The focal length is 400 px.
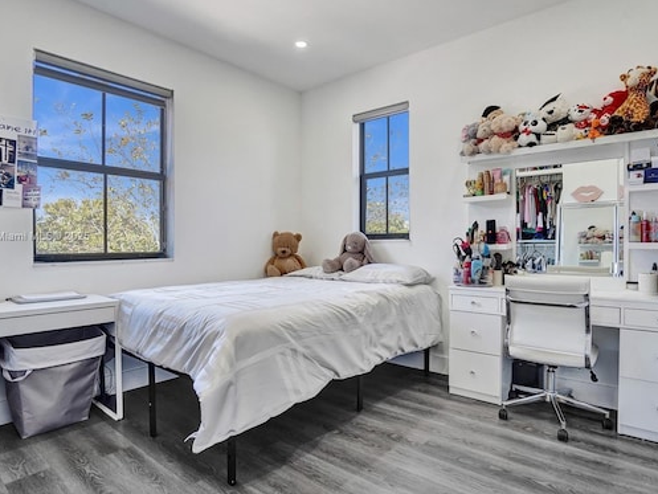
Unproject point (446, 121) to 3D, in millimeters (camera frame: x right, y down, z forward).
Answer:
(1046, -1116, 3491)

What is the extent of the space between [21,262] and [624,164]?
4053mm

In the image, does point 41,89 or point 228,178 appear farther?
point 228,178

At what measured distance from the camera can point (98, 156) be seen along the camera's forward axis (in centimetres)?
320

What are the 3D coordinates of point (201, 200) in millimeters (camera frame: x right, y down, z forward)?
(-1161, -430, 3728)

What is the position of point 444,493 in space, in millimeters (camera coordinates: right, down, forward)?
(524, 1112, 1827)

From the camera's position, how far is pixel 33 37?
2748 mm

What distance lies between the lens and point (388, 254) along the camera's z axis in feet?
12.9

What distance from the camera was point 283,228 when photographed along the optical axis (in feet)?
14.8

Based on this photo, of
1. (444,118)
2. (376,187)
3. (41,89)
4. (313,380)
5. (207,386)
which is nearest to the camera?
(207,386)

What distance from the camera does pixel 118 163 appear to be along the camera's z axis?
3.32m

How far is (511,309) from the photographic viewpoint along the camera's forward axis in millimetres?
2551

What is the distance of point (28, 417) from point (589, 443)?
320cm

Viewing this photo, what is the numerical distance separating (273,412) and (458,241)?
2125 mm

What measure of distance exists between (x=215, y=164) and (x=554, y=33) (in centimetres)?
303

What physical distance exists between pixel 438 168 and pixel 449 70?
86 cm

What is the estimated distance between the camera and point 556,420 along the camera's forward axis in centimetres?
251

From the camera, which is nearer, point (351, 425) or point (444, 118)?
point (351, 425)

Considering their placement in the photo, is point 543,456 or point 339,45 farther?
point 339,45

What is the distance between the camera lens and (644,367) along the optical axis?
2227 mm

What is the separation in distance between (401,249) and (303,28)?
6.89 ft

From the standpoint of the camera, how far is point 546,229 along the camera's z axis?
2961mm

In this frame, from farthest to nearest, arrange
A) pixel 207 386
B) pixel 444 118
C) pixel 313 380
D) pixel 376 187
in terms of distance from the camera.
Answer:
pixel 376 187
pixel 444 118
pixel 313 380
pixel 207 386
